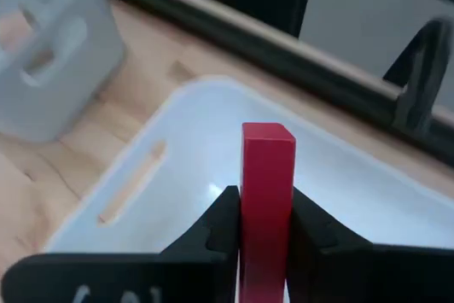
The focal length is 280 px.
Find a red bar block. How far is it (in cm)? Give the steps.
Location: (267, 210)
Endpoints: (240, 212), (291, 214)
Apparent size = √((291 - 240)² + (214 - 212)²) = 51 px
Real size ≈ 1.5 cm
Depth = focal length × real size / apparent size = 280 × 1.5 / 51 = 8.2 cm
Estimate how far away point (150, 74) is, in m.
0.247
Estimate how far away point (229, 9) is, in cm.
26.1
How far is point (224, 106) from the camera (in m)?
0.144
